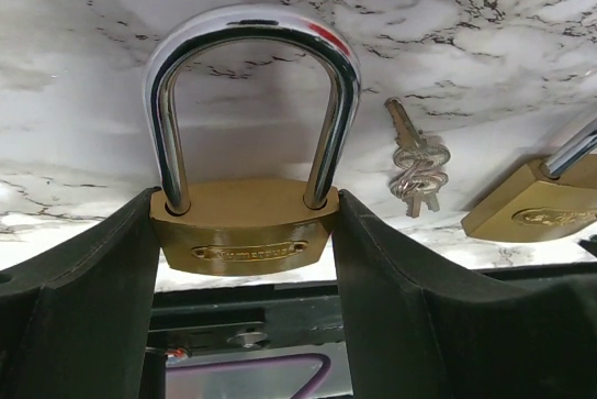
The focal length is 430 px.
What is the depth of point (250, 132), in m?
0.14
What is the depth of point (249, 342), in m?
0.35
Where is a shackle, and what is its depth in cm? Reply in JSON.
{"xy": [228, 24], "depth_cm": 7.9}
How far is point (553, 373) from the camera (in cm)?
3.7
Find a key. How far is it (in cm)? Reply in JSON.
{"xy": [414, 148], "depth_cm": 15.6}
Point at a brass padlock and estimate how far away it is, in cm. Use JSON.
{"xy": [234, 225], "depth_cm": 12.7}
